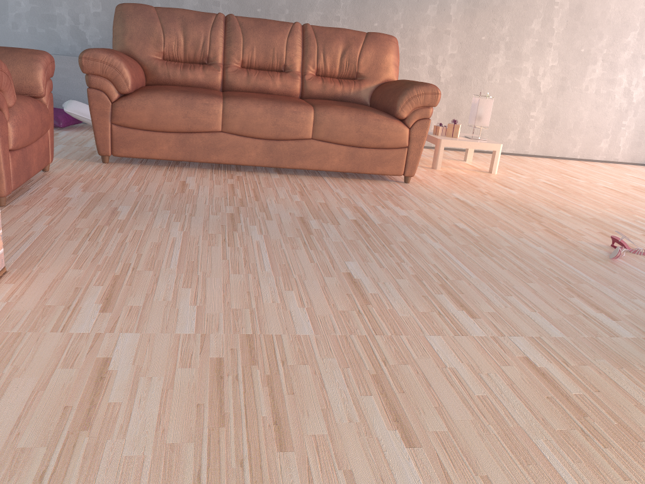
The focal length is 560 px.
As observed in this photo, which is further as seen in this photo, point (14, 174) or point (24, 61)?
point (24, 61)

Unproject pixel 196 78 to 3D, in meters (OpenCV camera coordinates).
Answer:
(-0.86, -1.12, 3.82)

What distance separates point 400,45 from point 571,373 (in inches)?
166

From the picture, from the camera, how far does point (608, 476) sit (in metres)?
1.13

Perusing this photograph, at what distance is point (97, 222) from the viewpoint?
2.31 metres

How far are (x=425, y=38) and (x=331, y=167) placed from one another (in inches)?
89.5

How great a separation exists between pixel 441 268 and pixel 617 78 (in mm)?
4572

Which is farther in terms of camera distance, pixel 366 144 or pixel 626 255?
pixel 366 144

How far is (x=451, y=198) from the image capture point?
344 cm

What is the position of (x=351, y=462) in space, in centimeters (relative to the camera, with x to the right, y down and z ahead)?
(6, 43, 109)

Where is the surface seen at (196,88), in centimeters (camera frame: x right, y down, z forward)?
(-84, -102, 372)

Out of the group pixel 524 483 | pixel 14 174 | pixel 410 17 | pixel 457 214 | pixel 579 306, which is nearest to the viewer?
pixel 524 483

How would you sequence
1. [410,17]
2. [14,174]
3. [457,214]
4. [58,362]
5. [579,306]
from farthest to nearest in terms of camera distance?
[410,17], [457,214], [14,174], [579,306], [58,362]

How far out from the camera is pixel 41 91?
2771 mm

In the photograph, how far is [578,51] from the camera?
215 inches

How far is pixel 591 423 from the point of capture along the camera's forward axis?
1.30 metres

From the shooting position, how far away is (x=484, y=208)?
3.29m

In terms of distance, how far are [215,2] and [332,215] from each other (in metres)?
2.90

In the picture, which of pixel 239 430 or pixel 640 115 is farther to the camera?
pixel 640 115

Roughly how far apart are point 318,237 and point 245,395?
4.04ft

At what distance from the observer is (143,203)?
2.65 m

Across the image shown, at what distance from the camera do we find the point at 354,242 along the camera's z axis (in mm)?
2416

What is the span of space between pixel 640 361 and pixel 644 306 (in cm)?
50
